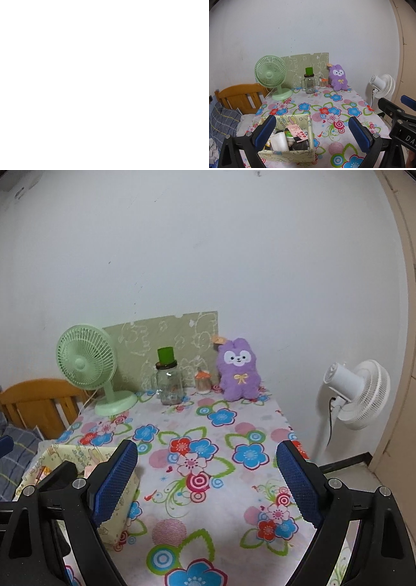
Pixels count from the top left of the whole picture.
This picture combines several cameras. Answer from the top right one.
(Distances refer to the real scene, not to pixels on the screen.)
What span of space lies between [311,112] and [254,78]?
0.629 metres

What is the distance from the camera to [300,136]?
231 mm

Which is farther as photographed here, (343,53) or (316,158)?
(343,53)

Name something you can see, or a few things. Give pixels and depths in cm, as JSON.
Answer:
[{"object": "white standing fan", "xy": [382, 85], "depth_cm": 62.3}, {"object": "pink printed packet", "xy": [297, 132], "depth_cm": 25.1}, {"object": "white folded cloth", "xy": [279, 141], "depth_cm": 20.0}, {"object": "green desk fan", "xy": [271, 77], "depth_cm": 47.5}]

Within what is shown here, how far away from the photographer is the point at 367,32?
0.617 meters

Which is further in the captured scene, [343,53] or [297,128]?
[343,53]

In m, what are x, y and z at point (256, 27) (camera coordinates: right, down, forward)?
(-0.480, -0.508, 0.518)

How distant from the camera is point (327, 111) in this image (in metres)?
0.445

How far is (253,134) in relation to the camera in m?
0.062

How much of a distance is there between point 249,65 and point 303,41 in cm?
53.0

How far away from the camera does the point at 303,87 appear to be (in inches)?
29.79

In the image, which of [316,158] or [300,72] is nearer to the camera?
[316,158]

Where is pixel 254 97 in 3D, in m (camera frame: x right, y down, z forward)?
(-0.581, 0.124, 0.722)

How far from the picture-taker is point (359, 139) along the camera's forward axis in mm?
70

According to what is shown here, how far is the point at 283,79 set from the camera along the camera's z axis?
0.530 meters

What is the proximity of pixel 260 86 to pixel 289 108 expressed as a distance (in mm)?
402

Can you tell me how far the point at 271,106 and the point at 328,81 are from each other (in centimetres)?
52.0

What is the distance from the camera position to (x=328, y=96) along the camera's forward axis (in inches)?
23.30
